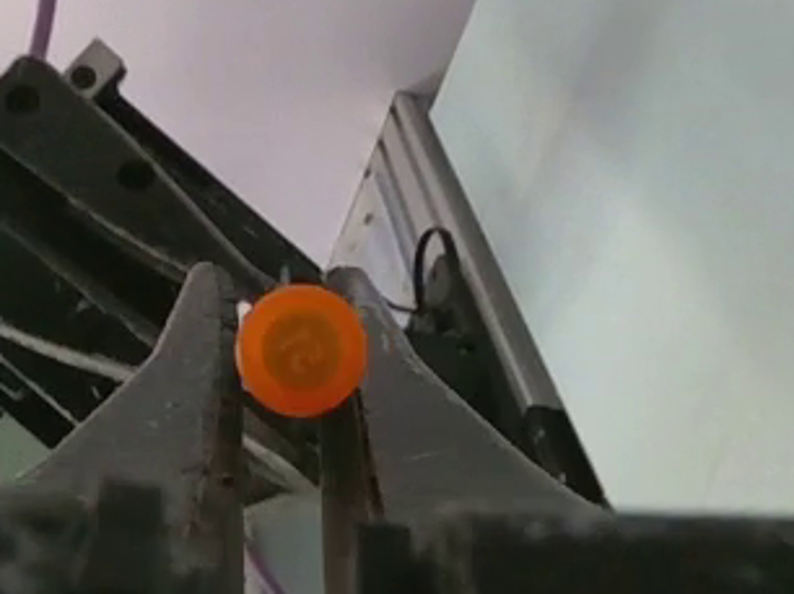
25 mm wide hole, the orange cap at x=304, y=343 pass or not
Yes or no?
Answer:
Yes
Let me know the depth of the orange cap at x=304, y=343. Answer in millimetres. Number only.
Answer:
107
